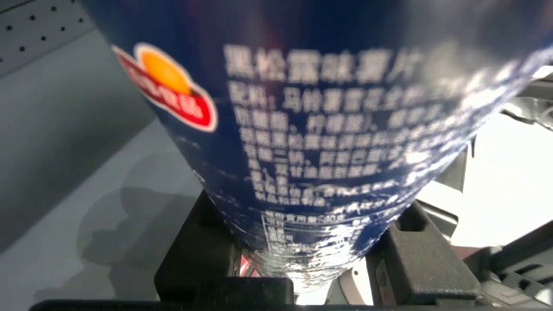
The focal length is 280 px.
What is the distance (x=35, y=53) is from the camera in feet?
0.92

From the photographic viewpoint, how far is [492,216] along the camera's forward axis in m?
0.38

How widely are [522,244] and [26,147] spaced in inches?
16.32

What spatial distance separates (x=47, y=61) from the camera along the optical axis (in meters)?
0.29

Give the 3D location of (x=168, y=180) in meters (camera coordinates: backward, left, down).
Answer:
(-0.260, 0.099, 0.020)

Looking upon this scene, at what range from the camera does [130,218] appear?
23.2 cm

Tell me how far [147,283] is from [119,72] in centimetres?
22.7

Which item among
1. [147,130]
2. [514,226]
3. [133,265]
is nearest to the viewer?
[133,265]

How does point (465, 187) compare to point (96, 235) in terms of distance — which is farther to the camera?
point (465, 187)

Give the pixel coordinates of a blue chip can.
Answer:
(328, 112)

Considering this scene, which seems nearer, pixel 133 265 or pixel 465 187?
pixel 133 265

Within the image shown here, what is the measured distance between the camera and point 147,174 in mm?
257

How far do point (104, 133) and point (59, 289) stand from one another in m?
0.14

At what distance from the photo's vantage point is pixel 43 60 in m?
0.28

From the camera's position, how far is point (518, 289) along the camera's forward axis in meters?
0.24

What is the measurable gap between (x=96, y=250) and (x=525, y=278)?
34.1cm

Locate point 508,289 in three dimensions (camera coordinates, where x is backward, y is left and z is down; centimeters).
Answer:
(-23.9, -19.9, 11.2)

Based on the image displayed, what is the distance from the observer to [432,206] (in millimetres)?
353
